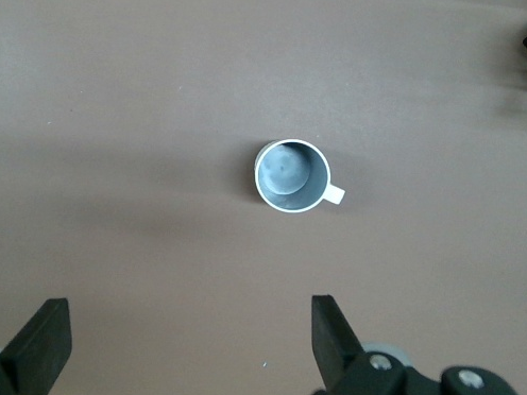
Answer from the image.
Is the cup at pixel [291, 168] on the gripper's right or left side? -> Right
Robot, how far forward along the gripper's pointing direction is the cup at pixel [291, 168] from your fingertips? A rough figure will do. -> 15 inches
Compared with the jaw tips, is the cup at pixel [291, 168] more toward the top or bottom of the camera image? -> Top
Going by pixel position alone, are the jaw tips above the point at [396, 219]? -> No
